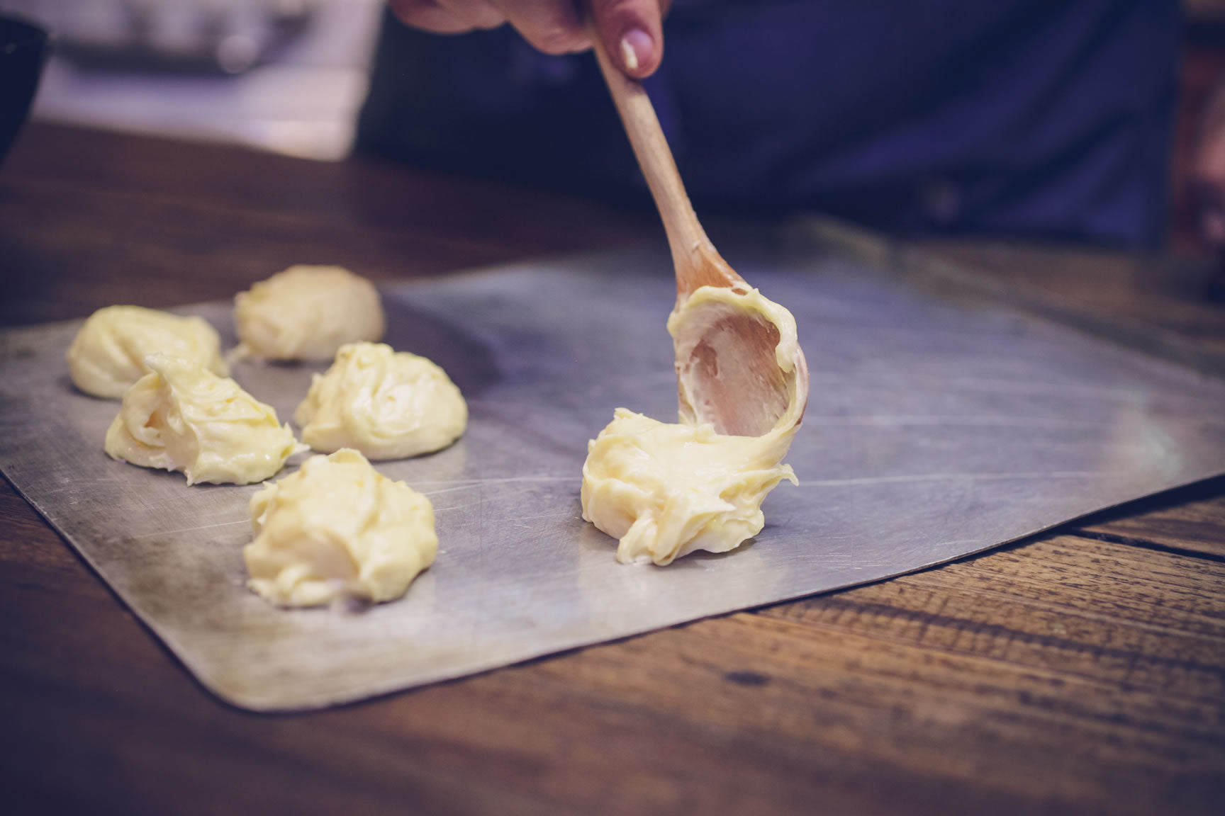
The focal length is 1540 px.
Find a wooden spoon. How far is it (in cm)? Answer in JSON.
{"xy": [706, 333], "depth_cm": 62.0}
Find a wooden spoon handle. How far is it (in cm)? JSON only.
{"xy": [664, 183], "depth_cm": 63.5}
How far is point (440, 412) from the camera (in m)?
0.64
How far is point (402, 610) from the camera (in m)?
0.52
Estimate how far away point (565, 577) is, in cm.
54.3
